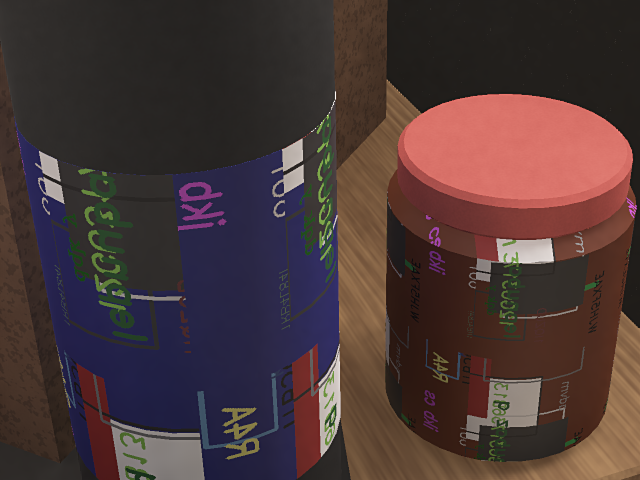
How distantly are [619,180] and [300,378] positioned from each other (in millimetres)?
121

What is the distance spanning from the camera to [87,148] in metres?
0.28

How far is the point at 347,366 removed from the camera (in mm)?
463

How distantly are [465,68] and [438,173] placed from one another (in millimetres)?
753

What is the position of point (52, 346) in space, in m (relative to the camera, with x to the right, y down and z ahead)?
(-0.092, 0.037, 0.399)

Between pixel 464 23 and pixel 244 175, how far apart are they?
831 mm

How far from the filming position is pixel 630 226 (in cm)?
37.9

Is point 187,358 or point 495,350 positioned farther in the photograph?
point 495,350

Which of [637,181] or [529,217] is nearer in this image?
[529,217]

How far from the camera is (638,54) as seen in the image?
0.83 metres

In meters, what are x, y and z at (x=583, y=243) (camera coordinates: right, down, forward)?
(0.083, 0.001, 0.365)

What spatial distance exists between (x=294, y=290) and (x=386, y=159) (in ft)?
0.97

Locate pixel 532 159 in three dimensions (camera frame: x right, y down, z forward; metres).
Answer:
(0.069, -0.026, 0.376)

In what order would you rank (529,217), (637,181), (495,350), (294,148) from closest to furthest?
(294,148) < (529,217) < (495,350) < (637,181)

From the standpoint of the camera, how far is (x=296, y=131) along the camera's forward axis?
0.29 metres

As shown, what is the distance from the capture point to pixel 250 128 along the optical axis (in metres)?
0.28

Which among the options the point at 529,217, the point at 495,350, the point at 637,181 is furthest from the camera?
the point at 637,181

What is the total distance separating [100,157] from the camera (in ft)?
0.93

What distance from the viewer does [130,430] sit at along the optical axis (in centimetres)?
33.3

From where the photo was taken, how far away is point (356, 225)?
0.55 metres

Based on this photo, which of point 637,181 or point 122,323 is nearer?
point 122,323

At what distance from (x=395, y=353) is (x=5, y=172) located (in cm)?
15.1

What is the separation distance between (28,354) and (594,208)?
195 mm
